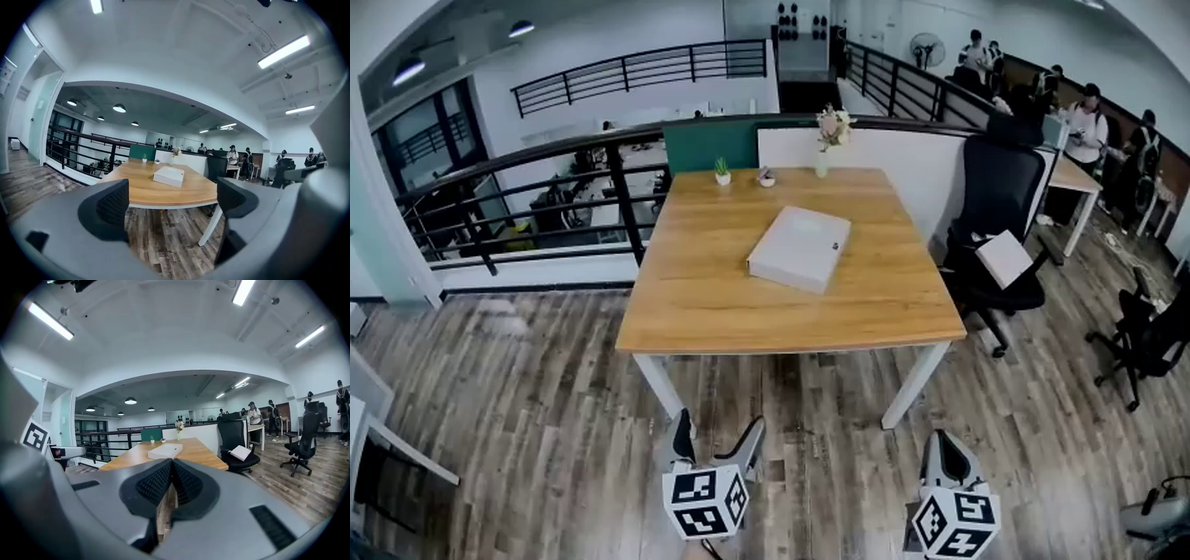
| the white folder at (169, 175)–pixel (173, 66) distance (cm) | 226 |
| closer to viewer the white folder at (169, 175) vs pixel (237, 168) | white folder at (169, 175) |
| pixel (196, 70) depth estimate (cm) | 177 |
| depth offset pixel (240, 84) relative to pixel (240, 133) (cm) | -244 |
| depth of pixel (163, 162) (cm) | 138 |
